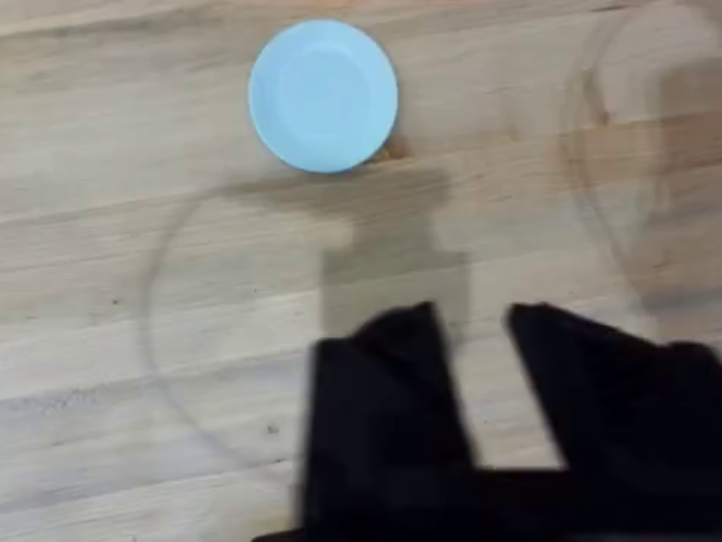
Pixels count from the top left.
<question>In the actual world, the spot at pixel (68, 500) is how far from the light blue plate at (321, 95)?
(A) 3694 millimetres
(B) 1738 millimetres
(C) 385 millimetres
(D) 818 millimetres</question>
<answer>(C)</answer>
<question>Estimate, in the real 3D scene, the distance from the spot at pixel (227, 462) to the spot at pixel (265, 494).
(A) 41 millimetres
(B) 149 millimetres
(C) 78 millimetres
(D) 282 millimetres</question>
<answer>(A)</answer>
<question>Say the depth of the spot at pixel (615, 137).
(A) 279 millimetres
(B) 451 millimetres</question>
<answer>(B)</answer>
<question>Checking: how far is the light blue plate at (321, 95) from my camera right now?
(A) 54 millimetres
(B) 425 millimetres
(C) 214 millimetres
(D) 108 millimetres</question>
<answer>(B)</answer>
